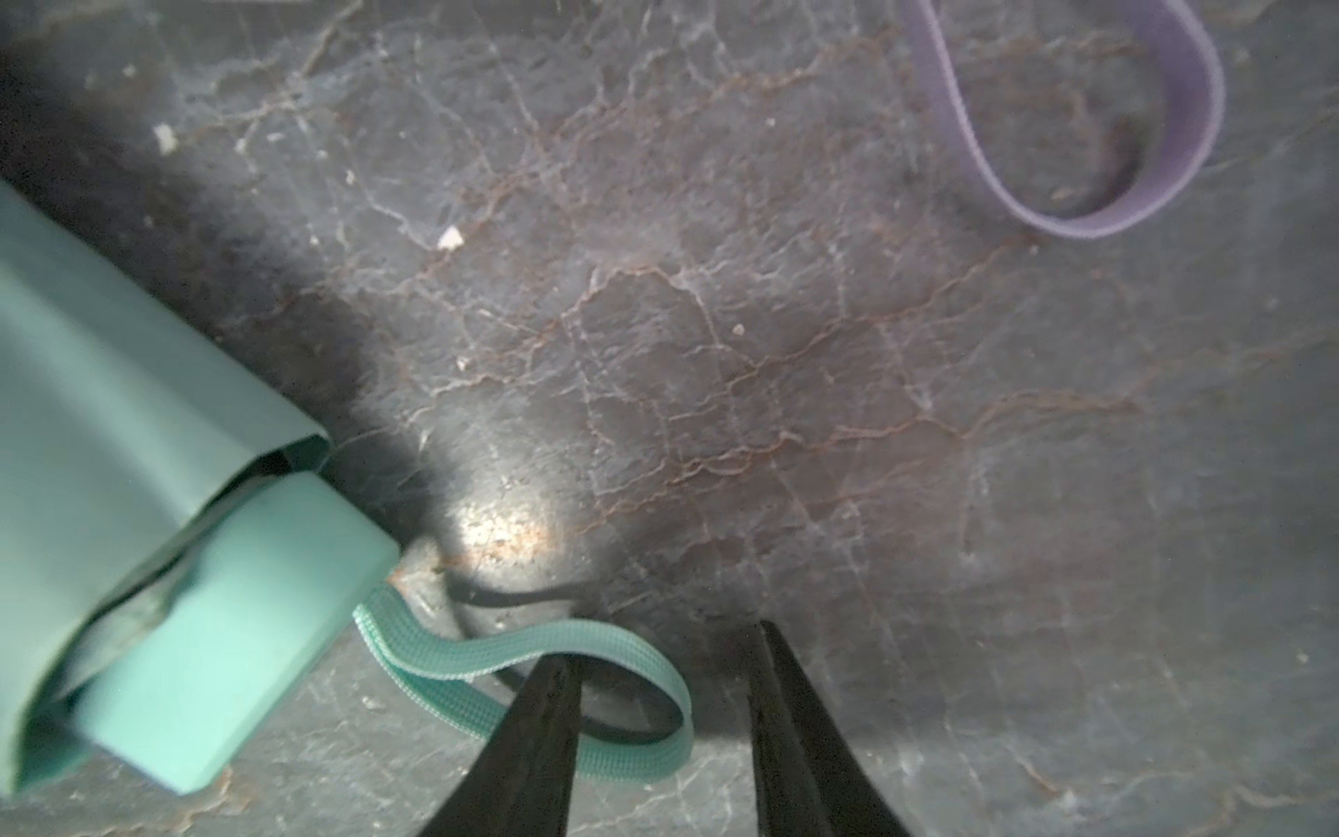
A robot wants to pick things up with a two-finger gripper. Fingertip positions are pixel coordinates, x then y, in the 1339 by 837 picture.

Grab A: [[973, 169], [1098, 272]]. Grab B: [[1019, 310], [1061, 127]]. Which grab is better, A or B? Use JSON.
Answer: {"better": "B", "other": "finger_hits_object"}

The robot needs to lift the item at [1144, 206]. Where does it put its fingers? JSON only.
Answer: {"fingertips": [[1015, 310], [1060, 126]]}

